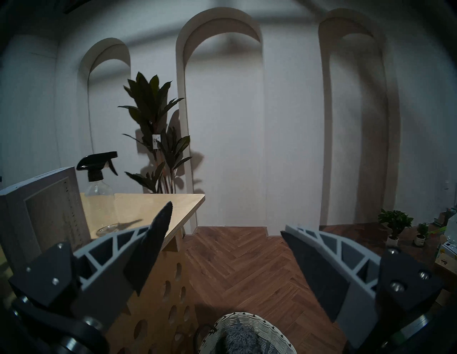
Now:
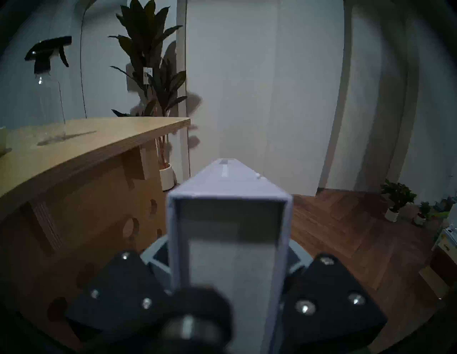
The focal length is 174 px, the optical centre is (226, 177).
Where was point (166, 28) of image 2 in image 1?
[169, 99]
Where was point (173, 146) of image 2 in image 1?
hidden
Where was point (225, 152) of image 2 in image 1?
[228, 201]
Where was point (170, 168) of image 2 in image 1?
hidden
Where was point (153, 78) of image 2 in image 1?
[161, 143]
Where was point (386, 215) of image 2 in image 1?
[387, 243]
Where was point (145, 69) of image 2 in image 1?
[154, 136]
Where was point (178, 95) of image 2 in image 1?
[184, 156]
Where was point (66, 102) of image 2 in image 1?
[76, 161]
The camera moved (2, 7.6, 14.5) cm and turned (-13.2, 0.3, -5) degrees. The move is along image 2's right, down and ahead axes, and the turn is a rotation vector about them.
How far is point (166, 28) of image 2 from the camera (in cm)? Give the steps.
Same point in image 1: (169, 99)
Lens distortion: too large to triangulate
Depth: about 120.1 cm
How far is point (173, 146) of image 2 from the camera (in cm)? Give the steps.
Same point in image 1: hidden, so can't triangulate
Depth: about 161.7 cm
